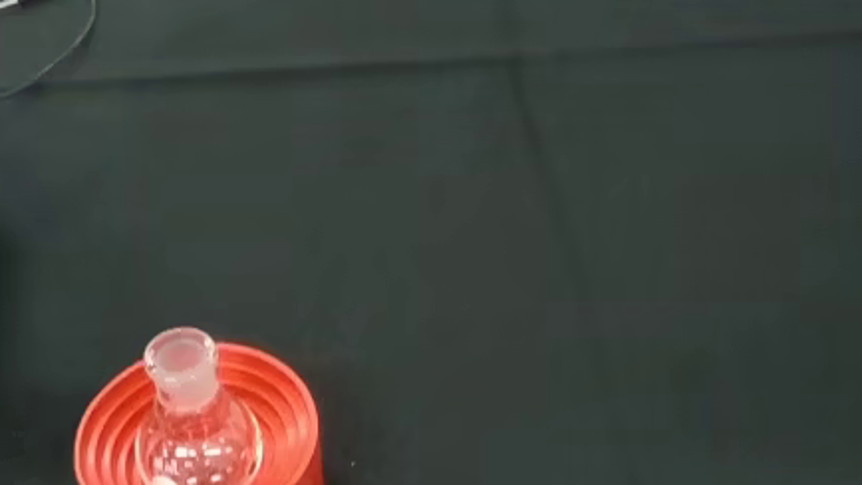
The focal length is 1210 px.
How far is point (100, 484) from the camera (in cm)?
46.2
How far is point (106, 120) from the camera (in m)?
0.683
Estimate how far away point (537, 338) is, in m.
0.574
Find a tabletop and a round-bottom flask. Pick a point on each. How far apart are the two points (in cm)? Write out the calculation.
Tabletop: pixel (678, 293), depth ~ 59.5 cm
Round-bottom flask: pixel (197, 440), depth ~ 45.9 cm
Offset across the image ~ 21.7 cm
Depth offset = 59.5 - 45.9 = 13.6 cm
Straight-line distance = sqrt(offset across the image**2 + depth offset**2) = sqrt(21.7**2 + 13.6**2) = 25.6 cm
